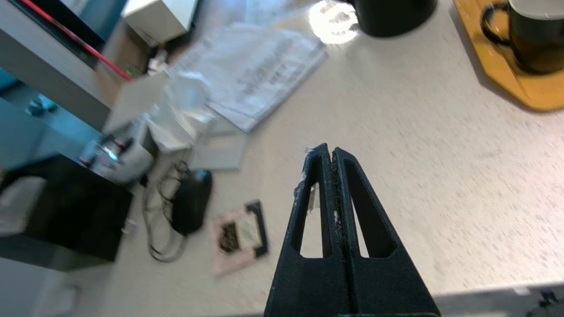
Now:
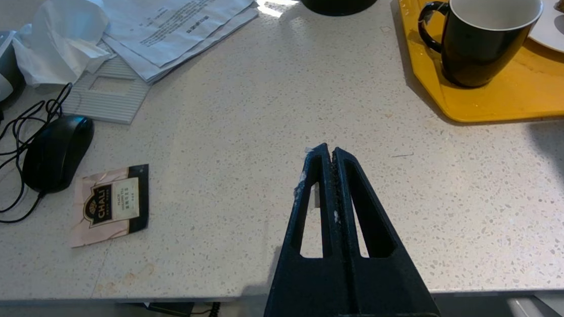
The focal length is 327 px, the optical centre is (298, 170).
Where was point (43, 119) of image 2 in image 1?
[176, 178]
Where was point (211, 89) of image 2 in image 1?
[299, 127]
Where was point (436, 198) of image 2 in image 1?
[533, 190]
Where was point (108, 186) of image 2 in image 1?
[232, 223]
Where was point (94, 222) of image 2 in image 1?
[227, 253]
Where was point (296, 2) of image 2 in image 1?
[359, 34]
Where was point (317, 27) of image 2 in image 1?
[382, 51]
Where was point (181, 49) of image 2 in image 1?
[267, 99]
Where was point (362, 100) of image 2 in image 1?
[438, 109]
